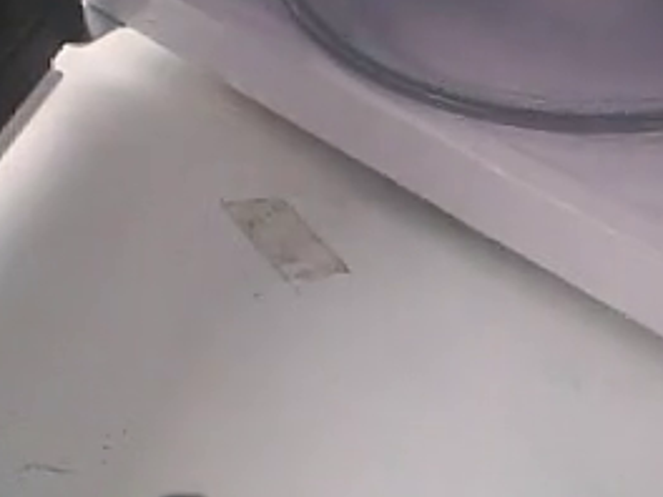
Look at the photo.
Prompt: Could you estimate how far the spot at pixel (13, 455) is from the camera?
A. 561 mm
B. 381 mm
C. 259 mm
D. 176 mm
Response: B

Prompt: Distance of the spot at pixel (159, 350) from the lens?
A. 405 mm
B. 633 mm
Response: A

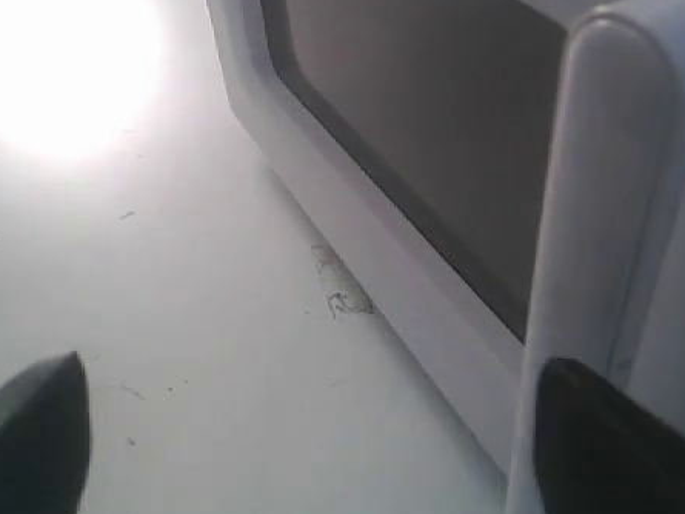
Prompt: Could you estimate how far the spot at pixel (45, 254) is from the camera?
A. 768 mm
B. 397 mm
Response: B

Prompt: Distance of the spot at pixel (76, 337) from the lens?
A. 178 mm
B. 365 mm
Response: B

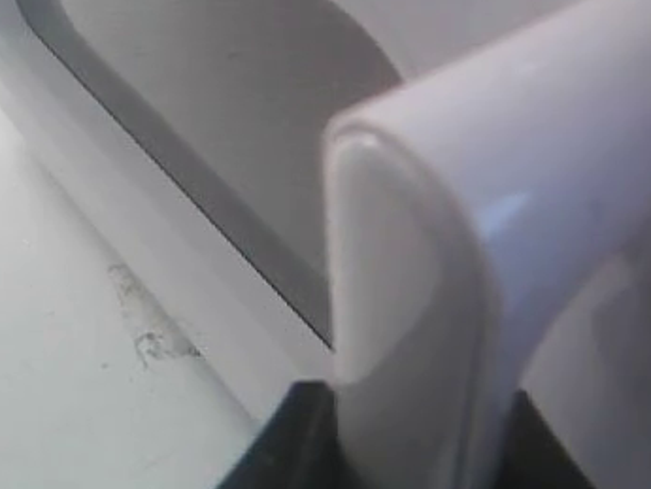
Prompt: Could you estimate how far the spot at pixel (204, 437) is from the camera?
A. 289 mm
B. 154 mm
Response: A

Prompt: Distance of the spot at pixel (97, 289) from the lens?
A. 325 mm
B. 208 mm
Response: A

